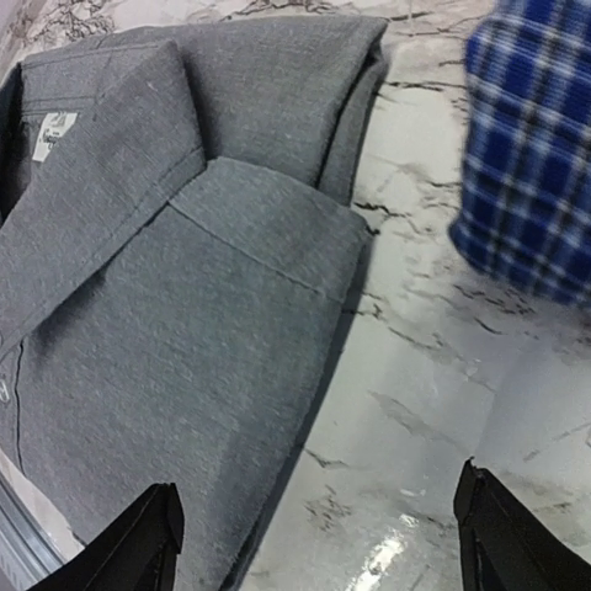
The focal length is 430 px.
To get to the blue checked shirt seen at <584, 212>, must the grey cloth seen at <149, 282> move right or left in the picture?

right

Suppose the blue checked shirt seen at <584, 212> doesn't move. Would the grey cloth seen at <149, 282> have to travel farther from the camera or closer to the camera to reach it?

closer

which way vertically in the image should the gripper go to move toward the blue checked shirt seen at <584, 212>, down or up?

up

